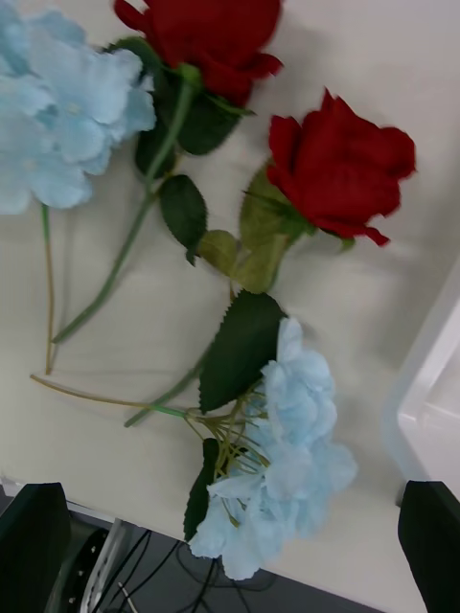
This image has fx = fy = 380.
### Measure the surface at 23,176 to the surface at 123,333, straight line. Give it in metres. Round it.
Roughly 0.15 m.

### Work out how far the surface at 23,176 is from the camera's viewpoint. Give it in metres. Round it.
Roughly 0.21 m.

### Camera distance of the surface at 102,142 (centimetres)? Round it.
Roughly 21 cm.

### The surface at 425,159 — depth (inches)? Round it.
Roughly 9 in.

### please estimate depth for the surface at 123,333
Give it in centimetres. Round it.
Roughly 32 cm.

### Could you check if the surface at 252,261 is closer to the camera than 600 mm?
Yes.

